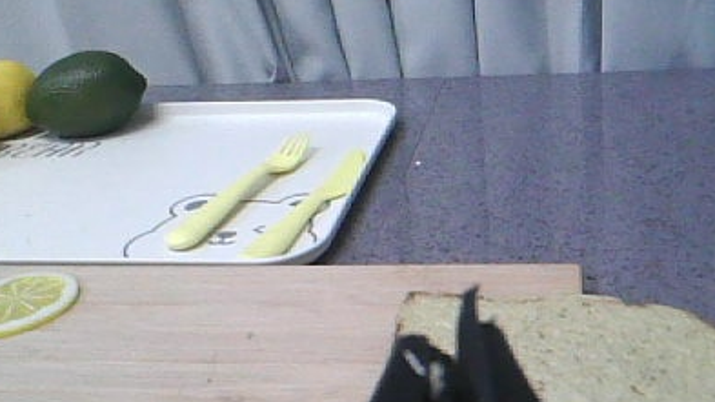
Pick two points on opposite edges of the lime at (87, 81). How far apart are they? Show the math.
Physical span ≈ 6.5 cm
Opposite edges: (87, 51), (87, 135)
Apparent span = 135 − 51 = 84 px
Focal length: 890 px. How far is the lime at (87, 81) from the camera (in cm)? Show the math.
Distance = focal length × physical span / apparent span = 890 × 6.5 / 84 = 68.9 cm
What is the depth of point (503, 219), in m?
0.540
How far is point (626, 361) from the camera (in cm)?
34.5
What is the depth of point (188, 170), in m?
0.642
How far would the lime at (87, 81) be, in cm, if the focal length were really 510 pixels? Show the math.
Distance = focal length × physical span / apparent span = 510 × 6.5 / 84 = 39.5 cm
